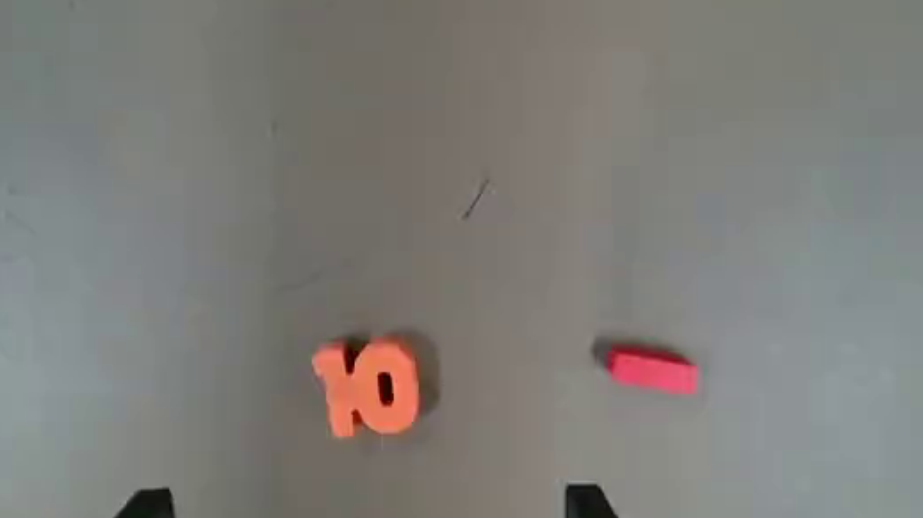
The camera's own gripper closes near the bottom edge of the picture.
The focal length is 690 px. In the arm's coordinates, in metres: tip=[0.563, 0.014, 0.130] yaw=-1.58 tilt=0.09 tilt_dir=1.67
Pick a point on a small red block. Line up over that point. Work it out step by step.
Small red block: pixel (635, 365)
Spot straight below the gripper: (421, 349)
Gap right in the image ≈ 0.083 m
Gap up in the image ≈ -0.002 m
Image right, in the arm's axes = (cos(yaw), sin(yaw)) = (cos(-1.58), sin(-1.58)) = (-0.009, -1.000)
Image up, in the arm's axes = (-sin(yaw), cos(yaw)) = (1.000, -0.009)
Move = gap right × image right + gap up × image up = 0.083 × (-0.009, -1.000) + (-0.002) × (1.000, -0.009) = (-0.003, -0.083) m
New position = tip + move = (0.563, 0.014) + (-0.003, -0.083) = (0.560, -0.069) m
Distance to move = √((-0.003)² + (-0.083)²) = 0.083 m
Lined up to begin with (within 0.02 m)? 0.083 ≥ 0.02, so no
